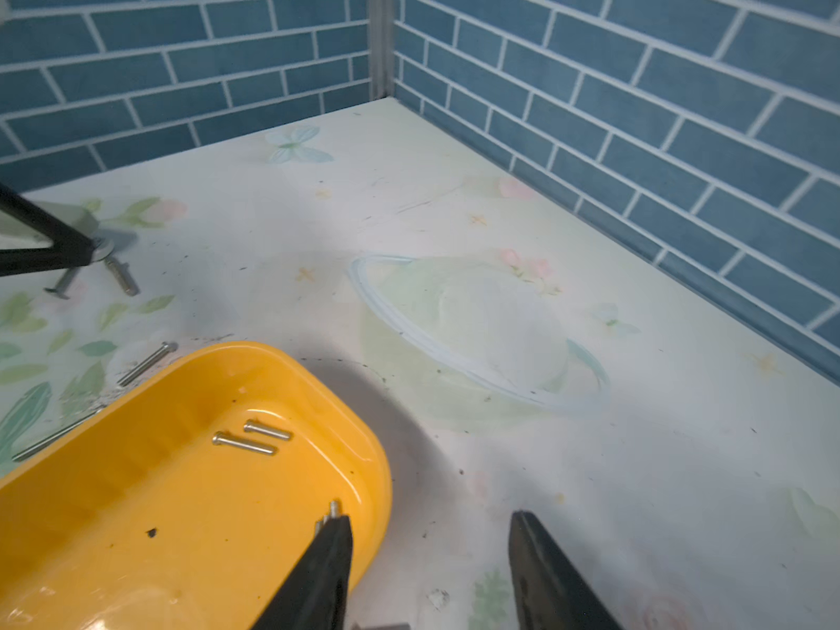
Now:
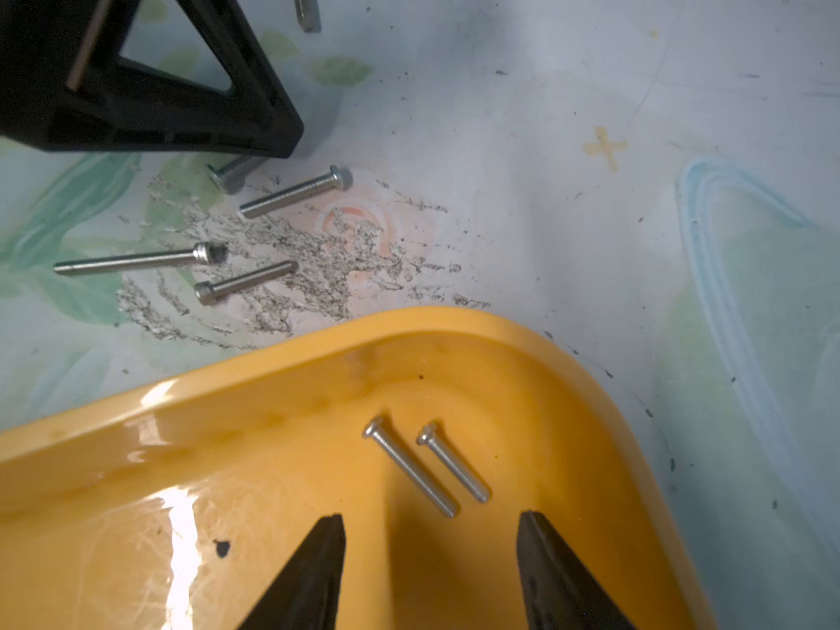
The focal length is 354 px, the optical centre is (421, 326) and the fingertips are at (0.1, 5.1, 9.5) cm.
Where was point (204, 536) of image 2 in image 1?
[139, 531]
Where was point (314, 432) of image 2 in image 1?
[189, 454]
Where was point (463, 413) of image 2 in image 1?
[265, 409]
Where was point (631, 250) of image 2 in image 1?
[333, 306]
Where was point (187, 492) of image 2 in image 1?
[124, 515]
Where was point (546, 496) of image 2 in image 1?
[318, 421]
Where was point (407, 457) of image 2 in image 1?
[240, 440]
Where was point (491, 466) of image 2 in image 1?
[287, 425]
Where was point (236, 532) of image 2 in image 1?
[157, 521]
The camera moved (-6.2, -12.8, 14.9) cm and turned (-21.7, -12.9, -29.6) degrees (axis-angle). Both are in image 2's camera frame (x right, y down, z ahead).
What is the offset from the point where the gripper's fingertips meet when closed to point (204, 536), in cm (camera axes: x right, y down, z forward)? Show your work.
Match in image 1: (139, 531)
Lens distortion: small
Without the rotation = (139, 531) rotated by (21.7, 12.9, 29.6) degrees = (241, 256)
Disparity in y = 256 - 536 = -280 px
Pixels from centre = 256 - 326 = -70 px
Depth = (focal length · move down - pixels from centre · move ahead) / disparity = (354 · (-12.8) - (-70) · 14.9) / (-280) = (-4531.2 - (-1043)) / (-280) = -3488.2 / (-280) = 12.5 cm
Right of the camera ≈ -7.7 cm
Down from the camera ≈ 6.9 cm
From the fingertips = (right, down, depth) - fingertips = (-7.7, 6.9, 12.5) - (0.1, 5.1, 9.5) = (-7.8, 1.8, 3.0) cm
Would the fingertips close on that exact spot? no
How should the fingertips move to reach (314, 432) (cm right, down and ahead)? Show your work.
Match in image 1: (189, 454)
Lens distortion: small
Without the rotation = (189, 454) rotated by (21.7, 12.9, 29.6) degrees = (292, 218)
Disparity in y = 218 - 432 = -214 px
Pixels from centre = 218 - 326 = -108 px
Depth = (focal length · move down - pixels from centre · move ahead) / disparity = (354 · (-12.8) - (-108) · 14.9) / (-214) = (-4531.2 - (-1609.2)) / (-214) = -2922 / (-214) = 13.7 cm
Right of the camera ≈ -4.1 cm
Down from the camera ≈ 3.8 cm
From the fingertips = (right, down, depth) - fingertips = (-4.1, 3.8, 13.7) - (0.1, 5.1, 9.5) = (-4.2, -1.3, 4.2) cm
Would the fingertips close on that exact spot? no
